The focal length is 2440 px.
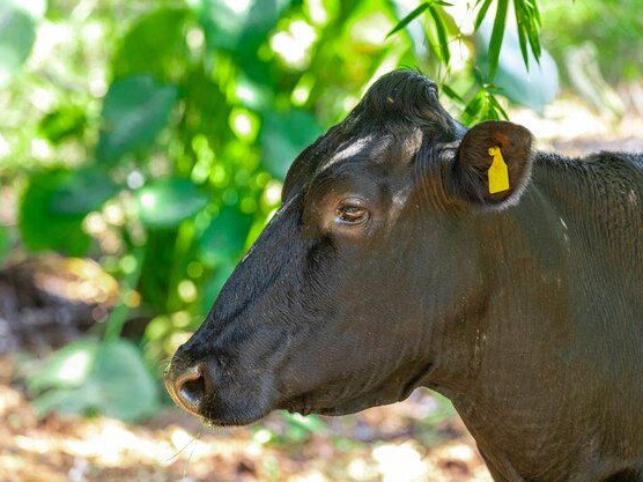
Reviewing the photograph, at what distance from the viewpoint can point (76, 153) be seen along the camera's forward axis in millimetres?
19311

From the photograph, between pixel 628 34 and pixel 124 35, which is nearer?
pixel 124 35

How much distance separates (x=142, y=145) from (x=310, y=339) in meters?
7.64

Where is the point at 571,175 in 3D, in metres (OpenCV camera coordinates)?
(0.65, -0.17, 6.29)

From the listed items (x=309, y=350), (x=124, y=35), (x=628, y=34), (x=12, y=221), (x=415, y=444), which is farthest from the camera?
(x=628, y=34)

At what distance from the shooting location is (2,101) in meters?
19.3

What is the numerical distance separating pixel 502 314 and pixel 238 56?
22.5ft

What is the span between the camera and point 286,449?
40.0 ft

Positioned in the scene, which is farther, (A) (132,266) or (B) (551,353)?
(A) (132,266)

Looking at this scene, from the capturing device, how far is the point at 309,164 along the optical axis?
20.1 ft

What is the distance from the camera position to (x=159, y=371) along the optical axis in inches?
535

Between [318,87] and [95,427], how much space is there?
2651 mm

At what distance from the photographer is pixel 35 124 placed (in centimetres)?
1701

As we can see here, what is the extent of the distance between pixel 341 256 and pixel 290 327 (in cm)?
21

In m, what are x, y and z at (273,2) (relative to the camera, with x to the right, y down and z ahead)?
(-0.24, -1.19, 12.20)

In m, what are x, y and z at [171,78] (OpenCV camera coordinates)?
(-0.91, -0.99, 14.87)

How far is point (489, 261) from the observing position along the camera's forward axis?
5871 mm

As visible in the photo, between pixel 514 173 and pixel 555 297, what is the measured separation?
525 millimetres

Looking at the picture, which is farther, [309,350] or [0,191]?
[0,191]

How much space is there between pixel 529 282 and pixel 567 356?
0.23 m

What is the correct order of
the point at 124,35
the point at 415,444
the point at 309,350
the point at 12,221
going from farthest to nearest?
the point at 12,221 → the point at 124,35 → the point at 415,444 → the point at 309,350

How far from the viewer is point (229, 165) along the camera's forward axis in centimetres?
1400

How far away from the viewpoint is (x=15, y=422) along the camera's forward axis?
1240 cm
